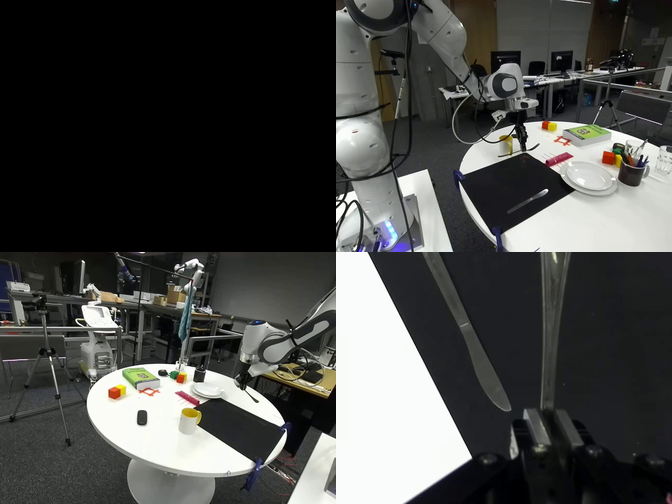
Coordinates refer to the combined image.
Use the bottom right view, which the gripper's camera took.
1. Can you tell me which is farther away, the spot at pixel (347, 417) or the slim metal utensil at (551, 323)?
the spot at pixel (347, 417)
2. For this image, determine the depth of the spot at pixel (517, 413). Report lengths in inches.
15.4in
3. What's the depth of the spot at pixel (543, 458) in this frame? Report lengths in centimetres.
12.0cm
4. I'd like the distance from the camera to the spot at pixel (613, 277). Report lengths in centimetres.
32.0cm
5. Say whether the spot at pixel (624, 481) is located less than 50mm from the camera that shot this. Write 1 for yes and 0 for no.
0
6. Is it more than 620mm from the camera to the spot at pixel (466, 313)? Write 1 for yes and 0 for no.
0
